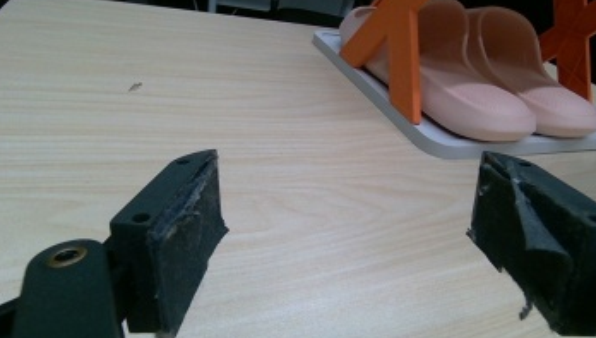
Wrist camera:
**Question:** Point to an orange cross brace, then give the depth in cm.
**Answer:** (405, 45), 29.3 cm

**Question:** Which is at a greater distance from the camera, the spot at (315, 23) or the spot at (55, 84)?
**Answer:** the spot at (315, 23)

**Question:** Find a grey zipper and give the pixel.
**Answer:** This photo doesn't show any grey zipper.

